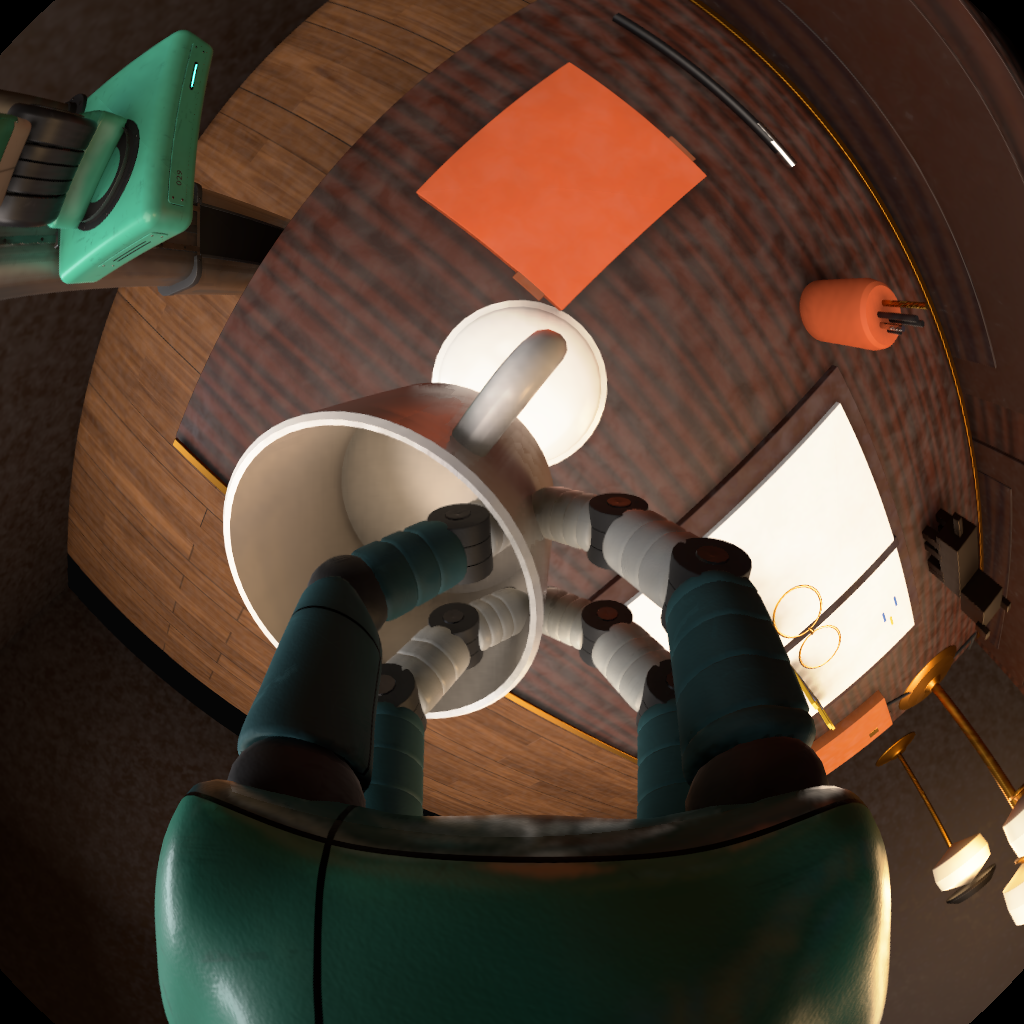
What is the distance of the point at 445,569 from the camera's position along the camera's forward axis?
3.69 inches

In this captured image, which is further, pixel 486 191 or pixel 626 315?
pixel 626 315

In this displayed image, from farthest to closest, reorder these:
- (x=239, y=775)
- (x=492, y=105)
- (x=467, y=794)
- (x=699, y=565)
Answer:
(x=467, y=794)
(x=492, y=105)
(x=699, y=565)
(x=239, y=775)

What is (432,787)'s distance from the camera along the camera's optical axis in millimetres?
2409

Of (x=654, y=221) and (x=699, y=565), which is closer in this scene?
(x=699, y=565)

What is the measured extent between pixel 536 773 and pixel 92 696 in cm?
310.9

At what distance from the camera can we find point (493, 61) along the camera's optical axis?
1.166ft

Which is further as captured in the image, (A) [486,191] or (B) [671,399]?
(B) [671,399]

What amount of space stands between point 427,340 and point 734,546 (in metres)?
0.565

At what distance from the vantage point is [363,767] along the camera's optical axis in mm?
46

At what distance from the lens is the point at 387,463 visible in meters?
0.181

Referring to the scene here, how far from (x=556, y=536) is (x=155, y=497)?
2.235 metres

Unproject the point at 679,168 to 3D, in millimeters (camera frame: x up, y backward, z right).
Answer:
(488, -411, 238)

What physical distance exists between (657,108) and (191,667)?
3.258 meters

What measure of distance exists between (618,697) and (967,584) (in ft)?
3.245

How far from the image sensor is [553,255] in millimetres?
479

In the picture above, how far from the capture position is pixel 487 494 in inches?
3.74

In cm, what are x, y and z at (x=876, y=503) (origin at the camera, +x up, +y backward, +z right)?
(1.8, -62.6, 75.9)

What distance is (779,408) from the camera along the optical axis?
585mm

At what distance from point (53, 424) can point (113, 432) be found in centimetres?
39.2

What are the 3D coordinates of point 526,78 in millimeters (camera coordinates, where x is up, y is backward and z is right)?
(644, -371, 22)

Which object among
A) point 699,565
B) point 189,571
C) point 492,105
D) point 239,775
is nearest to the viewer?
point 239,775

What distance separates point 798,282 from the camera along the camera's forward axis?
0.492 meters
